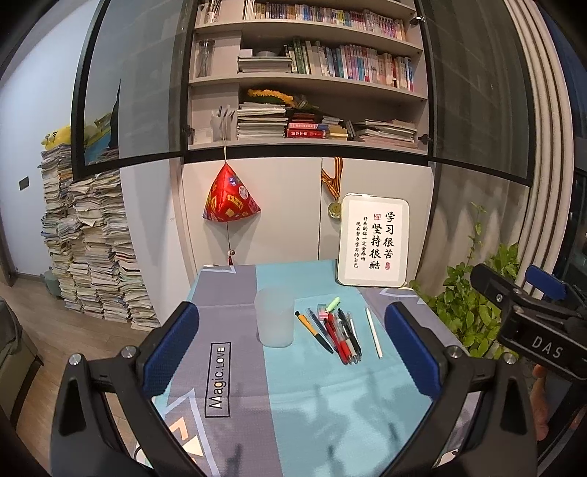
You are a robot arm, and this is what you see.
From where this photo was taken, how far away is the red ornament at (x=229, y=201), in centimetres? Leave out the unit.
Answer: 66
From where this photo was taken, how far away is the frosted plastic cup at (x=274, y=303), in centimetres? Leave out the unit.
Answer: 40
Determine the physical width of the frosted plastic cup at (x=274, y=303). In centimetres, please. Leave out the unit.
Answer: 7
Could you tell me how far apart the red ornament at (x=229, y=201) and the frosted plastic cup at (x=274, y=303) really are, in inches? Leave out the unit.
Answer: 15
